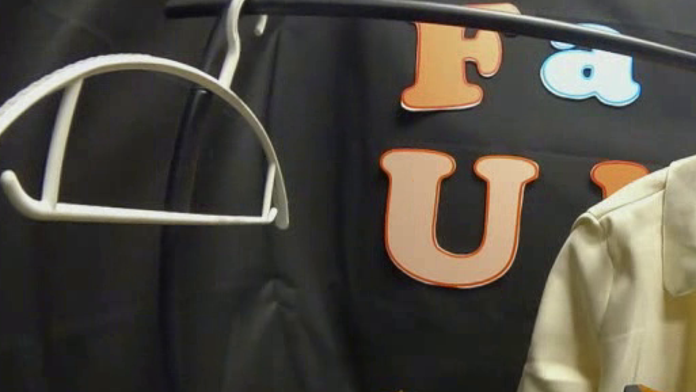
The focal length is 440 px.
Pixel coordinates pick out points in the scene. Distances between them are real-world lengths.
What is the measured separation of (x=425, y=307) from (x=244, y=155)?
54.6cm

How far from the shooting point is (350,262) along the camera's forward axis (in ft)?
3.207

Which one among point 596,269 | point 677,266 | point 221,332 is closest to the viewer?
point 677,266

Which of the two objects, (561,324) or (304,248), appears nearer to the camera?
(561,324)

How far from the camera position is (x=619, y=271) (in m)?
0.310

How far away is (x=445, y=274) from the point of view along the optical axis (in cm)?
88.3

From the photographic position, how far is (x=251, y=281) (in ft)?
3.040

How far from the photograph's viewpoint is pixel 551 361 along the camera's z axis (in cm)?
34.2

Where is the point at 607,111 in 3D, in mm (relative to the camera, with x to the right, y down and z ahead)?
(531, -210, 776)

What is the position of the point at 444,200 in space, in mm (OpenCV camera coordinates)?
(202, 10, 895)

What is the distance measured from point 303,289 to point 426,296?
280mm

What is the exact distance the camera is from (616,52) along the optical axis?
266 mm

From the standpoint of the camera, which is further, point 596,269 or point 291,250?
point 291,250

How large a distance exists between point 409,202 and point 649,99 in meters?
0.587

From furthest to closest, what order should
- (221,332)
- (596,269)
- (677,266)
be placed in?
1. (221,332)
2. (596,269)
3. (677,266)

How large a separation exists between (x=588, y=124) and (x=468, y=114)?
0.849 ft

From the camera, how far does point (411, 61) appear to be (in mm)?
942

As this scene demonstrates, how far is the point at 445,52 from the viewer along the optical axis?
0.916 meters

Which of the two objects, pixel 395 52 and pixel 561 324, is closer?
pixel 561 324

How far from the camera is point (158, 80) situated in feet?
2.178

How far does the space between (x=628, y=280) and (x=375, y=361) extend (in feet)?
2.492

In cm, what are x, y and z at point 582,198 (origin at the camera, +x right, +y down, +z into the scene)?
(47.4, 0.6, 78.9)

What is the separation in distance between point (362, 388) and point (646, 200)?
0.873 m
